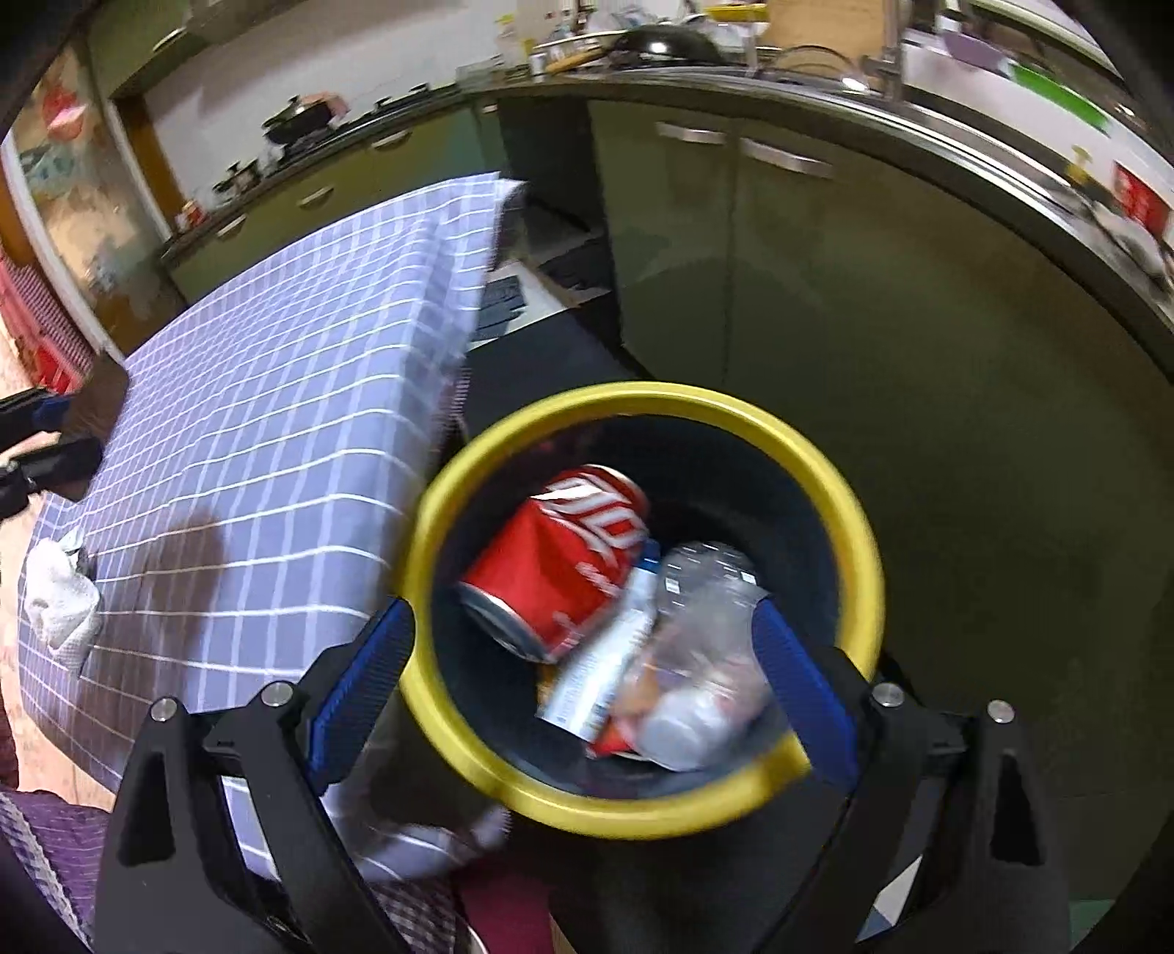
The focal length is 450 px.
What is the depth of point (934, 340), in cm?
33.8
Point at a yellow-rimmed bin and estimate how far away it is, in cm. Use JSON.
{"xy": [866, 558], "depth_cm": 17.7}
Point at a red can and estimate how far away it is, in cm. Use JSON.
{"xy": [558, 558], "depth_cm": 23.9}
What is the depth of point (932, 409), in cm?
38.1
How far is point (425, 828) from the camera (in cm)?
15.0
